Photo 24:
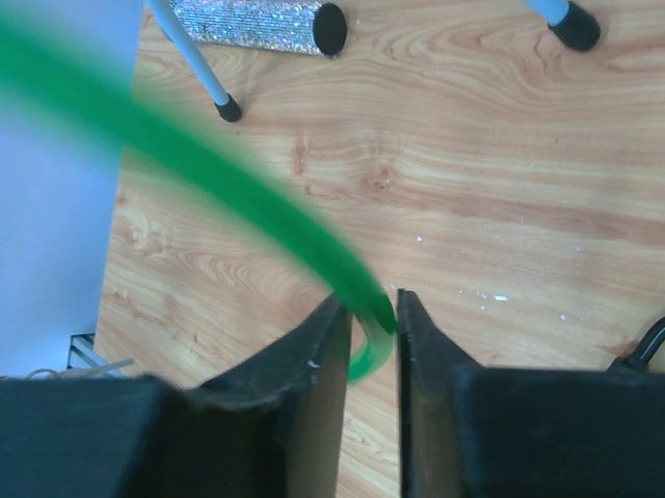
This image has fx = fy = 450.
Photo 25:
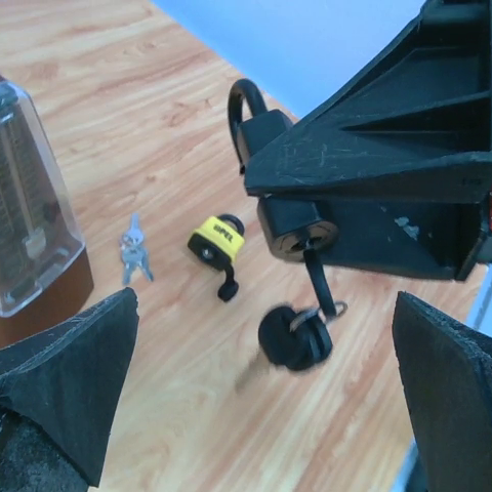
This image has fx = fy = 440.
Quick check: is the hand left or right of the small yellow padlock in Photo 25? Right
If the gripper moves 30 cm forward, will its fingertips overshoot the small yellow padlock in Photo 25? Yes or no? Yes
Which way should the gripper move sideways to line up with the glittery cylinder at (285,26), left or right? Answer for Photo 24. Left
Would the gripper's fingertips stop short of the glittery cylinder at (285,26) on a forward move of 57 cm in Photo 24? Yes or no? No
